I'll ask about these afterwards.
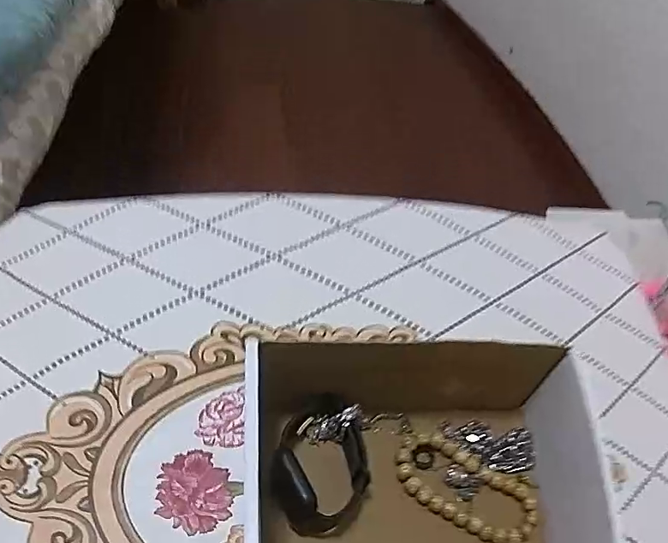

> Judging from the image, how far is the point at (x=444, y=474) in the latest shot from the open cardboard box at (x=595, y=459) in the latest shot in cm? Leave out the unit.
9.1
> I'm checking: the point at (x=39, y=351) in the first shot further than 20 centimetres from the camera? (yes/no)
yes
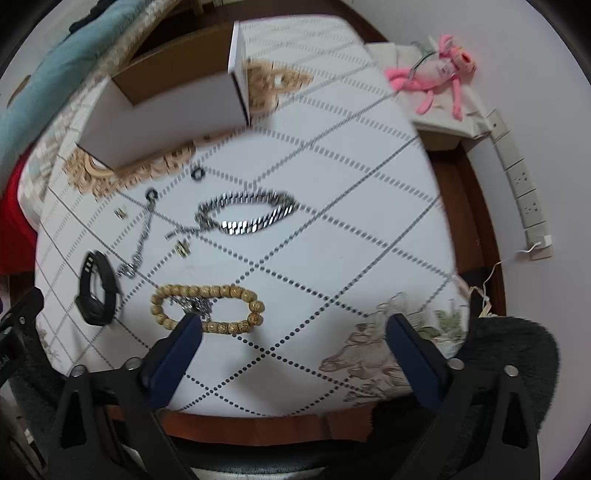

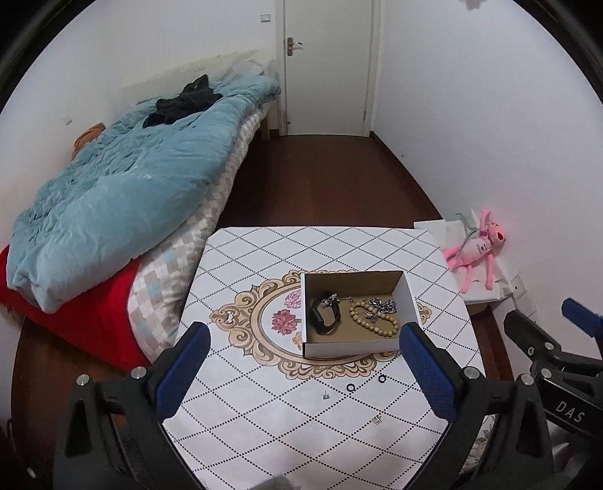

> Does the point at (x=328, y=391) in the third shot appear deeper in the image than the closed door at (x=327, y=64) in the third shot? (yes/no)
no
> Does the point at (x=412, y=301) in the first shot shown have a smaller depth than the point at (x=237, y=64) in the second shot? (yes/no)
no
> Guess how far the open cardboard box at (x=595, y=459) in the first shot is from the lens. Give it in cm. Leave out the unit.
23.3
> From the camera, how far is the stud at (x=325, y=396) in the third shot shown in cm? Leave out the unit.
30.4
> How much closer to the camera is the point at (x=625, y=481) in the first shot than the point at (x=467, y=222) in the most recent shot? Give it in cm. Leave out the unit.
56.3
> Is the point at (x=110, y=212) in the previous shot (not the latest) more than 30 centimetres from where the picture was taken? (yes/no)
no
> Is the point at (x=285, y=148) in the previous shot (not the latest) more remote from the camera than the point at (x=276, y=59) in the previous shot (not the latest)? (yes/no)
no
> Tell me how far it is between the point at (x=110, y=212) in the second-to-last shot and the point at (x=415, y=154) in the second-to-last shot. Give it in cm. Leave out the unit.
32.1
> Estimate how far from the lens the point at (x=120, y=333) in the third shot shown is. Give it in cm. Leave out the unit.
34.8
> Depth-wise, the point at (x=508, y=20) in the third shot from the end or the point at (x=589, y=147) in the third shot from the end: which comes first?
point at (x=589, y=147) in the third shot from the end
